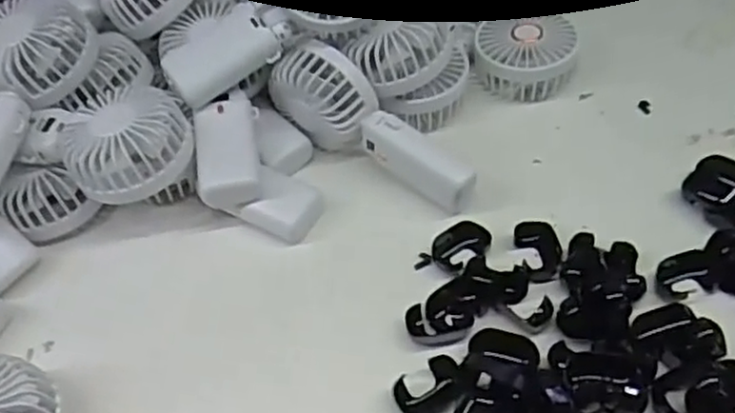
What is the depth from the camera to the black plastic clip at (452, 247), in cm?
48.1
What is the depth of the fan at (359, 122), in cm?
51.9
